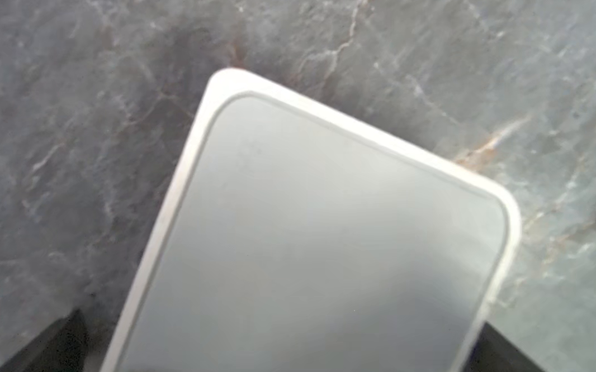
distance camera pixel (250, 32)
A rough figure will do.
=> That's 9 cm.
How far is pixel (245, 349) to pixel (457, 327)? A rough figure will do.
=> That's roughly 4 cm.
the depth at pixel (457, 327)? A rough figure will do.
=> Somewhere near 9 cm.
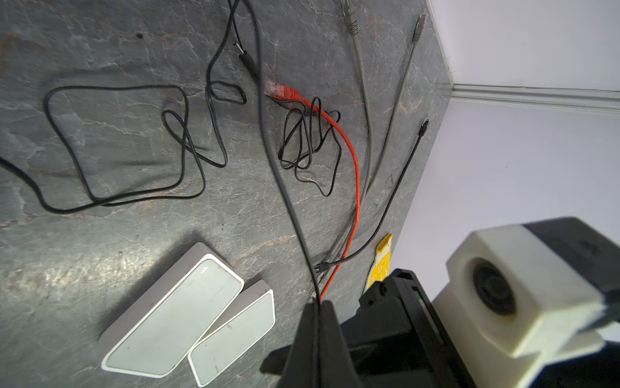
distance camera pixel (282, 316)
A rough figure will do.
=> That's 36 cm.
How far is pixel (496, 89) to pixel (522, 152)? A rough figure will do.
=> That's roughly 18 cm.
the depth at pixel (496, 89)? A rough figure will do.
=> Somewhere near 62 cm.
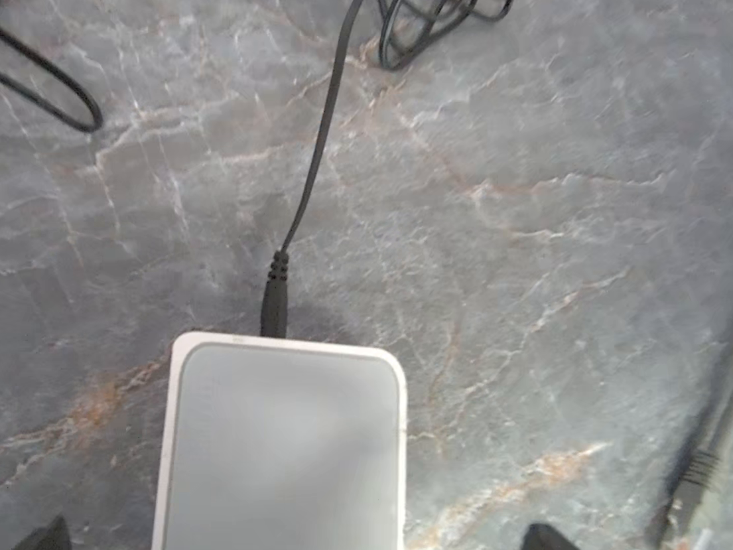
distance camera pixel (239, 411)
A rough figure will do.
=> That's 12 cm.
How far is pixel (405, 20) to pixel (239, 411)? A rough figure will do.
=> That's roughly 16 cm.
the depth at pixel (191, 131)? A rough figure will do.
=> Somewhere near 15 cm.
